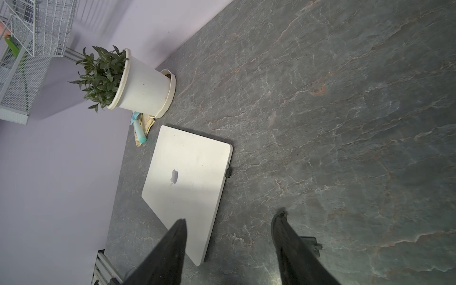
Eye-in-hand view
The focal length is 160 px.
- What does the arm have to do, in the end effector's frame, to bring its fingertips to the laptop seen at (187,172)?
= left: 9.7 cm, then down: 14.2 cm, then forward: 23.4 cm
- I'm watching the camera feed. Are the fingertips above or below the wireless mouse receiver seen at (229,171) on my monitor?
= below
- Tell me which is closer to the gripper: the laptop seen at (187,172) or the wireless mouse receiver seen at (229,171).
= wireless mouse receiver
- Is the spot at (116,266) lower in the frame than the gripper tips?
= yes
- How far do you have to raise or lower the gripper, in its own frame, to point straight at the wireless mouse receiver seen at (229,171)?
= down: 9.4 cm
